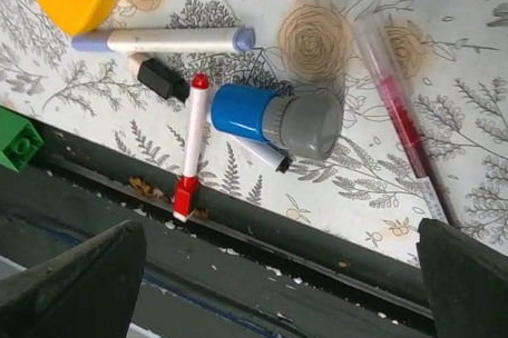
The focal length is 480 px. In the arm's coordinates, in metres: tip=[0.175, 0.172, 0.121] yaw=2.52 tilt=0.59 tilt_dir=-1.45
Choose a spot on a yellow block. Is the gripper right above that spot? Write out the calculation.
Yellow block: at (76, 7)
Going straight down, the gripper lands at: (378, 114)
Gap right in the image ≈ -0.169 m
Gap up in the image ≈ 0.049 m
Image right, in the arm's axes = (cos(yaw), sin(yaw)) = (cos(2.52), sin(2.52)) = (-0.813, 0.582)
Image up, in the arm's axes = (-sin(yaw), cos(yaw)) = (-0.582, -0.813)
Move = gap right × image right + gap up × image up = -0.169 × (-0.813, 0.582) + 0.049 × (-0.582, -0.813) = (0.109, -0.138) m
Goal = tip + move = (0.175, 0.172) + (0.109, -0.138) = (0.284, 0.034) m
Distance to move = √(0.109² + (-0.138)²) = 0.176 m
Lined up (within 0.02 m)? 0.176 ≥ 0.02, so no
